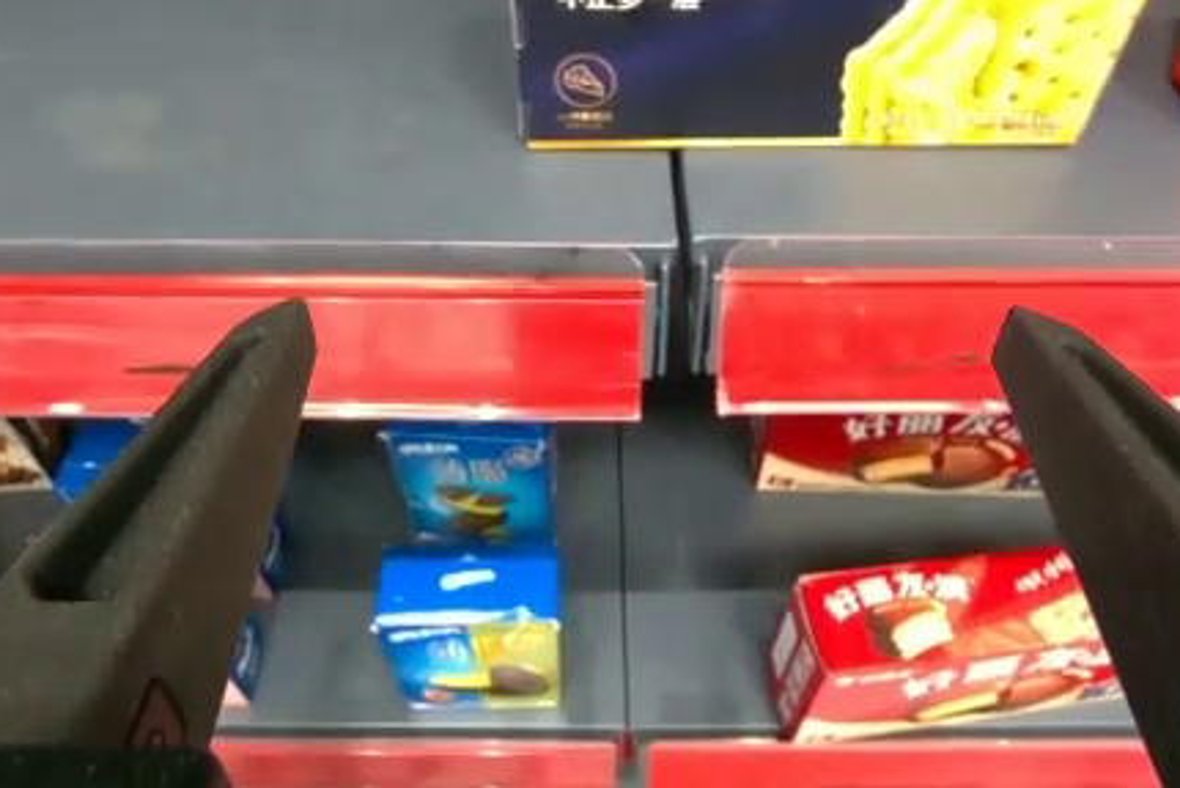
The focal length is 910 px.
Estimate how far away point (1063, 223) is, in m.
0.24
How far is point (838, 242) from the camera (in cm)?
23.6
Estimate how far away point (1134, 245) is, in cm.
23.5
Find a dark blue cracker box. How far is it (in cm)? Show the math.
Location: (465, 624)
Edge pixels: (374, 626), (558, 626)
Span in pixels = 558 - 374 = 184 px
True span ≈ 9.3 cm
Depth = focal length · true span / span in pixels = 910 · 9.3 / 184 = 46.0 cm
